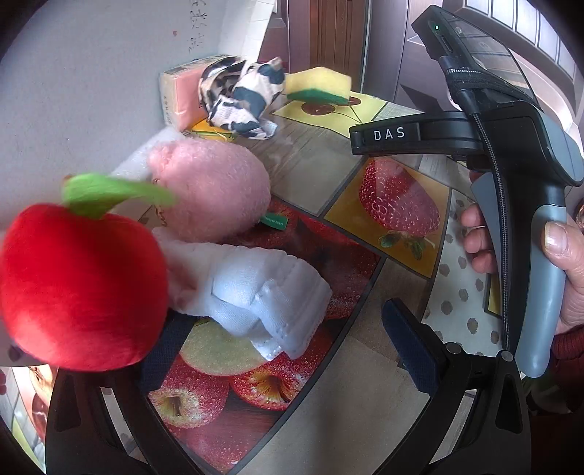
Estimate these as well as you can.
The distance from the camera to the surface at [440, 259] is 12.5 cm.
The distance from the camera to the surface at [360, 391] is 8.7 cm.
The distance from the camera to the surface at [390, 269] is 12.4 cm.
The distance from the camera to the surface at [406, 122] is 9.4 cm.
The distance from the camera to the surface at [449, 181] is 16.7 cm.
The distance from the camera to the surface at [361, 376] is 9.2 cm.
